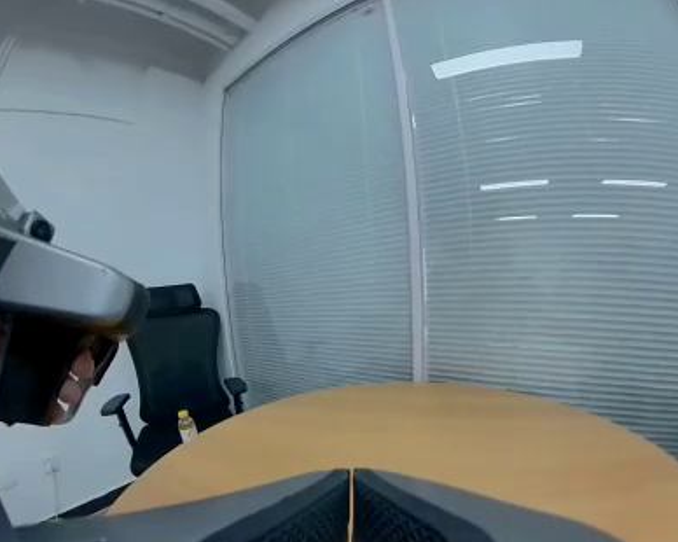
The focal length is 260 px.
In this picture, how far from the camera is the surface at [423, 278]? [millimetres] It's 833 millimetres away.
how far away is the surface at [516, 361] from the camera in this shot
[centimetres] The surface at [516, 361] sits about 65.2 centimetres away.
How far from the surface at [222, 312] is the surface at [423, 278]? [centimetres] The distance is about 114.2 centimetres.
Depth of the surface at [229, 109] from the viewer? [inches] The depth is 58.0 inches.
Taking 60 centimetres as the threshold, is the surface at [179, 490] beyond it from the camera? no
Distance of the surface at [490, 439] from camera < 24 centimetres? no
